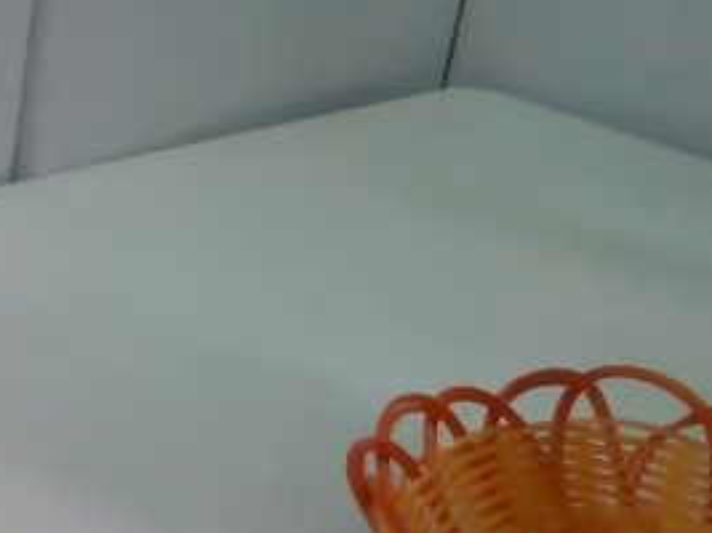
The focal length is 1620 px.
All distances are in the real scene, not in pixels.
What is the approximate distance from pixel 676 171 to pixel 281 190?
0.835 ft

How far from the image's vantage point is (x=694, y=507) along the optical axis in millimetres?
407

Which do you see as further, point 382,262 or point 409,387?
point 382,262

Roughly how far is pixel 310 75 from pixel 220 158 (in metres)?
0.106

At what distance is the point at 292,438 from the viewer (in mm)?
476

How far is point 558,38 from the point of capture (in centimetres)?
92.0

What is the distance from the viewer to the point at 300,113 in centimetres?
81.0

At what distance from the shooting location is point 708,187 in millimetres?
834

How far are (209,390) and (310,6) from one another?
1.097ft

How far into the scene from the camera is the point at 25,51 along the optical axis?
614 millimetres

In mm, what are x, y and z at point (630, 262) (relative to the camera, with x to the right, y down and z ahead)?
(117, -2, 695)

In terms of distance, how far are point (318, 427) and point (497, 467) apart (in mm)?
99

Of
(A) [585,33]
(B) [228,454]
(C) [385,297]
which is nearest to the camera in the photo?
(B) [228,454]

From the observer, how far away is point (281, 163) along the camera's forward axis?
73.0 centimetres

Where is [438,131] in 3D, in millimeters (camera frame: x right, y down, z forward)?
(43, -70, 841)

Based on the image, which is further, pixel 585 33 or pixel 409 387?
pixel 585 33

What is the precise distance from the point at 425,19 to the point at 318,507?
0.500 metres

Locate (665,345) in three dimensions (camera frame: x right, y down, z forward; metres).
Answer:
(0.116, 0.030, 0.610)

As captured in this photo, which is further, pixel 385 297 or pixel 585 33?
pixel 585 33

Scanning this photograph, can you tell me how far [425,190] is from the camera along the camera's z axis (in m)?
0.733

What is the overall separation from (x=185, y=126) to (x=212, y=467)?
302 millimetres

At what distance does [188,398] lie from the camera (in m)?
0.489

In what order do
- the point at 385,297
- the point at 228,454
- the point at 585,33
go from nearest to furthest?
1. the point at 228,454
2. the point at 385,297
3. the point at 585,33
